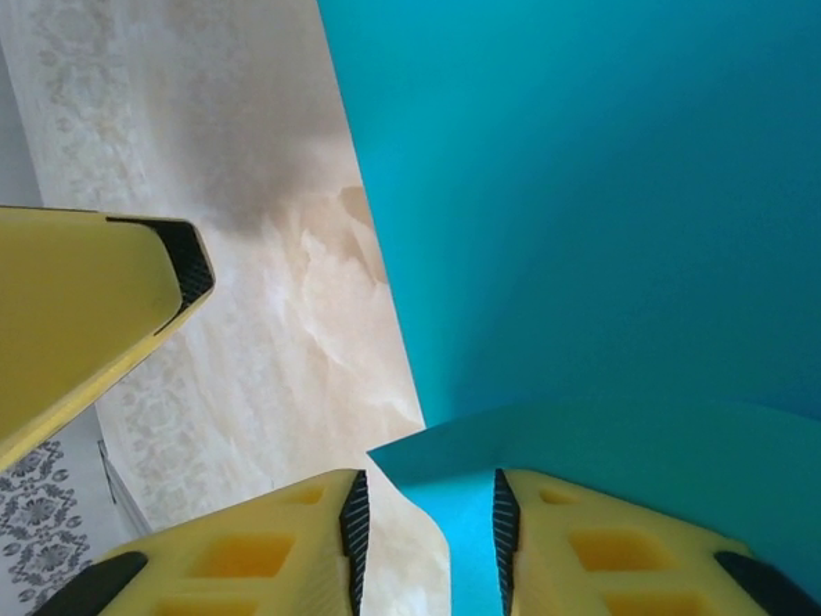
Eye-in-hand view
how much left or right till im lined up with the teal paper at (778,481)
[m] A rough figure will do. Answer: Right by 0.04 m.
